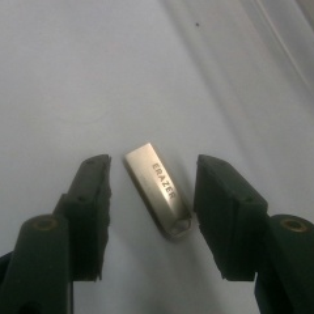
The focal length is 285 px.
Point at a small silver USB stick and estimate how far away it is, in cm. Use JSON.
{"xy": [158, 191], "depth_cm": 11.3}
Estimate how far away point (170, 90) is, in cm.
12.4
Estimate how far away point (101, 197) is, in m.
0.08
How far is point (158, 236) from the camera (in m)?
0.11
